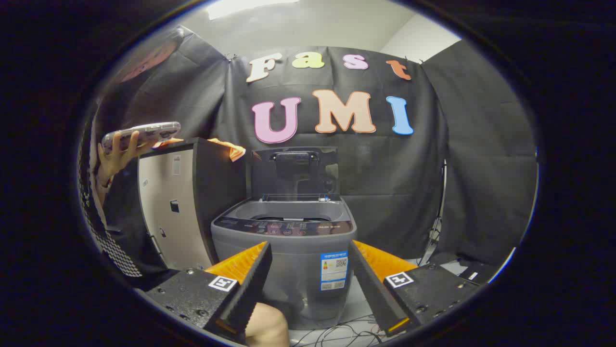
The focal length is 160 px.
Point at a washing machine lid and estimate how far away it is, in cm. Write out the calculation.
Pixel: (294, 171)
Opposite edges: (251, 174), (338, 172)
Apparent size = sqrt((338 - 251)**2 + (174 - 172)**2) = 87 px
Actual size ~ 38.5 cm
Depth = focal length * actual size / apparent size = 160 * 38.5 / 87 = 70.8 cm
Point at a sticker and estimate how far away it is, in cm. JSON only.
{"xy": [334, 260], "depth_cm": 29.6}
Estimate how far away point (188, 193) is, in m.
0.336
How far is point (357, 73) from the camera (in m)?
0.748
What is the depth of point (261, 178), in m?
0.675
